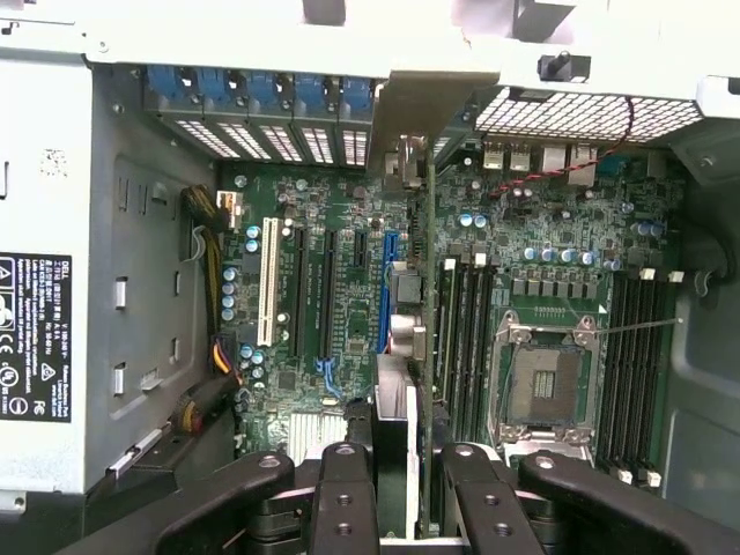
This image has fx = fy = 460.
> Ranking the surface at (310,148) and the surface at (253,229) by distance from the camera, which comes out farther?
Farther: the surface at (253,229)
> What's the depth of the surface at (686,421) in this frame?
The surface at (686,421) sits about 31.0 centimeters away.
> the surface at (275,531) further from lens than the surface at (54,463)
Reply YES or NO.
NO
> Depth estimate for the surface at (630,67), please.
It's about 16.6 centimeters away.
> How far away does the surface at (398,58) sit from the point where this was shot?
Depth: 8.8 centimeters.
